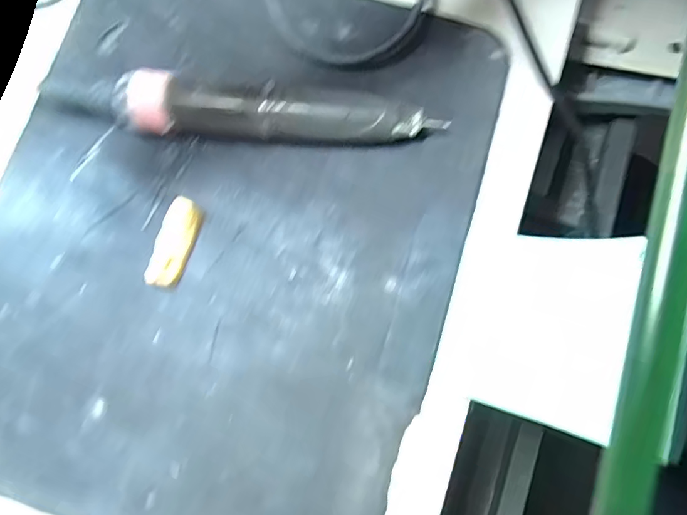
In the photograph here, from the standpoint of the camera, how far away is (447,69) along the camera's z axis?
252 mm

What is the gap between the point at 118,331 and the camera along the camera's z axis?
0.786ft

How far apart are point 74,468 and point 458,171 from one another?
234 millimetres

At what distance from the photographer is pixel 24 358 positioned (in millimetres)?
238

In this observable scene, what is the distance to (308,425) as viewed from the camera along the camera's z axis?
8.86 inches

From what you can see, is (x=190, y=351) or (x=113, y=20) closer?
(x=190, y=351)

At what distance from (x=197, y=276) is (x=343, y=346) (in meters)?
0.08

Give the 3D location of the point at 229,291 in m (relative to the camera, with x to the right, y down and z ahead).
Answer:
(-0.057, 0.017, 0.239)

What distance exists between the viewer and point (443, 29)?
0.26 metres

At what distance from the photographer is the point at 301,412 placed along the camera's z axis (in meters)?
0.23

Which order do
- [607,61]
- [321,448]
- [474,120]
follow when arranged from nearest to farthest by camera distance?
[321,448] → [474,120] → [607,61]

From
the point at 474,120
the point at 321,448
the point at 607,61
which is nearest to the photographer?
the point at 321,448

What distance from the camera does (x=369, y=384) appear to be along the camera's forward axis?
0.750 feet

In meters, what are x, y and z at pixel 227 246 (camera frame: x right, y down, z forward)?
(-0.059, -0.006, 0.244)

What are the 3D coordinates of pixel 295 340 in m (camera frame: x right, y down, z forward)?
(-0.023, 0.040, 0.233)

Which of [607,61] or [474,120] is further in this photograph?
[607,61]

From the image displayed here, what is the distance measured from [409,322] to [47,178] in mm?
203

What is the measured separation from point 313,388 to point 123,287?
10.9 centimetres

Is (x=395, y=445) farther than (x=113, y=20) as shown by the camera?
No

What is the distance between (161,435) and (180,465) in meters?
0.02

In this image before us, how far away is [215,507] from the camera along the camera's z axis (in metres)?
0.22

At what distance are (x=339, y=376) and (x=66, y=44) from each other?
0.771 feet

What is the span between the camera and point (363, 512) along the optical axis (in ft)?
0.71
